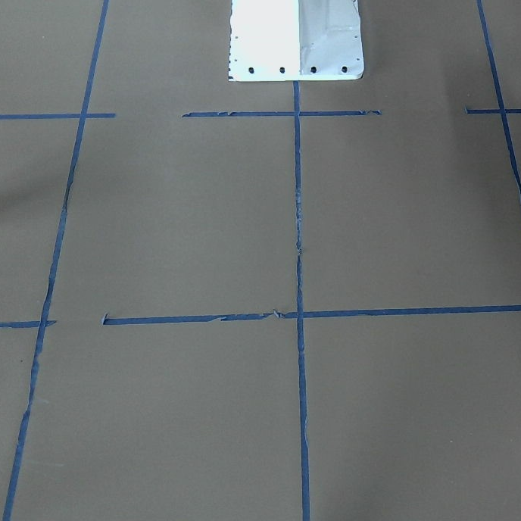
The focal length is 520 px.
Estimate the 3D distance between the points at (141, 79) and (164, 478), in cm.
72.5
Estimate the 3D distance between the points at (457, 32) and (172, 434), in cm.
94.5
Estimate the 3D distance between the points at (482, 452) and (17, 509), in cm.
64.8
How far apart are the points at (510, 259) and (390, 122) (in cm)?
34.3
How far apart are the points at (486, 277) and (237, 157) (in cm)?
48.9
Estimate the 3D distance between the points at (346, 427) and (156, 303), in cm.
35.6
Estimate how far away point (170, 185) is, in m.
0.920
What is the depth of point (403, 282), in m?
0.864
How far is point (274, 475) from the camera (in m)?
0.737
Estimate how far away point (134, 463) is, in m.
0.734
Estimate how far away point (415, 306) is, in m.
0.849
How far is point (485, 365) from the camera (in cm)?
81.4
